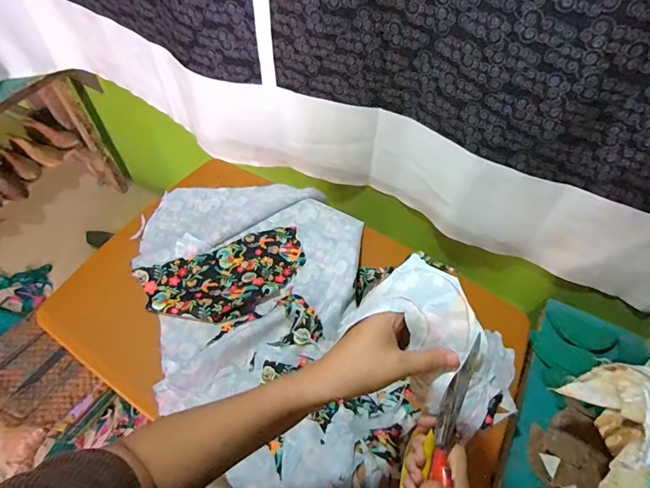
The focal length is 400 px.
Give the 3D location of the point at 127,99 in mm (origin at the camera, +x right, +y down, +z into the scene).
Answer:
(-713, -520, 1429)

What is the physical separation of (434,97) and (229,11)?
39.5cm

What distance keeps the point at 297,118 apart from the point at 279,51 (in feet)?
0.50

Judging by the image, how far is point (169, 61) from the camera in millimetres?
914

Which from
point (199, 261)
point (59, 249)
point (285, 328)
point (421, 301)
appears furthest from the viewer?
point (59, 249)

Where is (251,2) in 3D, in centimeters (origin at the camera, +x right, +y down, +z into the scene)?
(-12.7, -41.8, 68.4)

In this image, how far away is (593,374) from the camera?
1.751ft

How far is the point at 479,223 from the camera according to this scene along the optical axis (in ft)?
2.75

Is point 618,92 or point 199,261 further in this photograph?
point 199,261

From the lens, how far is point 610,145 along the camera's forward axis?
59.4 cm

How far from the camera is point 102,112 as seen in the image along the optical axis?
139.7cm

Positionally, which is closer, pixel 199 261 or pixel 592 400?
pixel 592 400

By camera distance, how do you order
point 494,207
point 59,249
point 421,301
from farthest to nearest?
point 59,249 > point 494,207 > point 421,301

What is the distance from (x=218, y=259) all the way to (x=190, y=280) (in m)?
0.06

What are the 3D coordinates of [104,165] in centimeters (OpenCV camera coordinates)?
(-86.0, -30.7, 154.4)

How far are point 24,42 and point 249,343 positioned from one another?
1050 millimetres

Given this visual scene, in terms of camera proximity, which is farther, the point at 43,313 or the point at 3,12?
the point at 3,12

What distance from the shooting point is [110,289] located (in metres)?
0.73

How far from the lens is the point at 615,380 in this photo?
511 millimetres

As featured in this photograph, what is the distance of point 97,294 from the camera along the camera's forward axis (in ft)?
2.36

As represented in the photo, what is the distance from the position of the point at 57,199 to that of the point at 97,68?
589 mm

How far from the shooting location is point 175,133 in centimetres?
165.9

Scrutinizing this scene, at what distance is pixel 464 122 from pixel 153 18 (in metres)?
0.67
